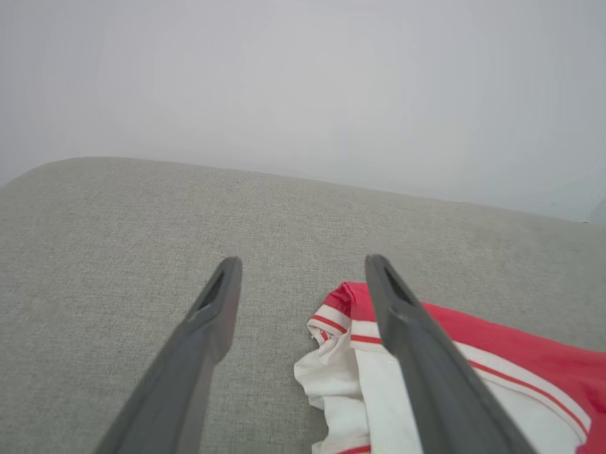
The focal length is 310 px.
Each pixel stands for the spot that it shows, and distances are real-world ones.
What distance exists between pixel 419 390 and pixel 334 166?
1.806 feet

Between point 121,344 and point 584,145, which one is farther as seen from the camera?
point 584,145

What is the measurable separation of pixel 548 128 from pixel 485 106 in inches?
5.74

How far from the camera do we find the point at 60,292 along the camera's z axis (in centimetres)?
22.8

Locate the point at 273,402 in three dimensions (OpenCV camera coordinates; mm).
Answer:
(-18, 104, 186)

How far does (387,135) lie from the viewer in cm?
56.1

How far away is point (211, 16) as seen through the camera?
436 millimetres

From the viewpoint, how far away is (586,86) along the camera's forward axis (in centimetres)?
51.6

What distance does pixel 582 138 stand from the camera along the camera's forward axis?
22.78 inches

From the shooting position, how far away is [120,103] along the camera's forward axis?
506 mm

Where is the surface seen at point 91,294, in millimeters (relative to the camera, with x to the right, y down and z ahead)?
(-156, 50, 229)

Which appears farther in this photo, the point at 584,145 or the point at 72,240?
the point at 584,145

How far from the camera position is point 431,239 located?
1.057ft

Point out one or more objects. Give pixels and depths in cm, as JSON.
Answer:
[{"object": "pale wall", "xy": [308, 81], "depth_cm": 49.8}, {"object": "garment", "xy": [346, 353], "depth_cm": 19.7}]

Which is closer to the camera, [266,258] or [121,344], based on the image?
[121,344]

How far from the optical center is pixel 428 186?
0.63 meters

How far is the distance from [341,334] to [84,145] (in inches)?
22.75

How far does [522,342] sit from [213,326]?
0.23 metres
